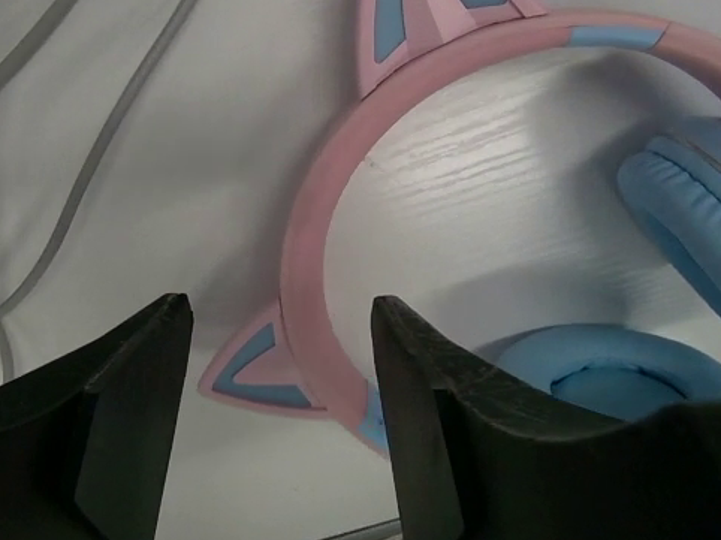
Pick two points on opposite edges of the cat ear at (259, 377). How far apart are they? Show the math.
True size ≈ 3.3 cm
Opposite edges: (214, 397), (293, 363)
Size in the image = √((293 - 214)² + (397 - 363)²) = 86 px
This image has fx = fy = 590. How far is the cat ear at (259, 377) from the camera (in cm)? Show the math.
Depth = focal length × true size / size in the image = 590 × 3.3 / 86 = 22.6 cm
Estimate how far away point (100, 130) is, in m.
0.193
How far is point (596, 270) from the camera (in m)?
0.228
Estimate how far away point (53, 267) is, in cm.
21.5
